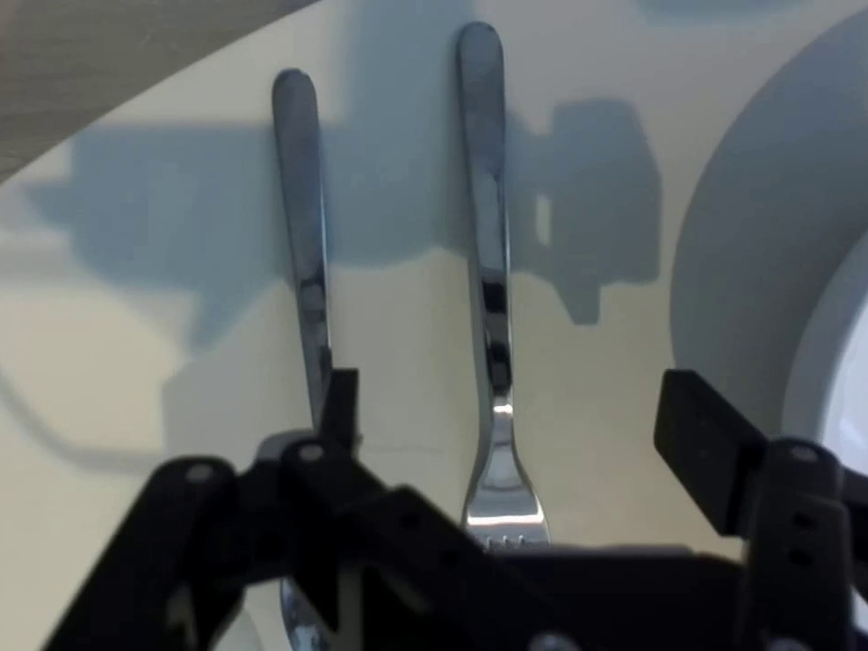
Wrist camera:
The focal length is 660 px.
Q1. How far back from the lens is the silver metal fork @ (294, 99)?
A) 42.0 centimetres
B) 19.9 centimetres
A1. B

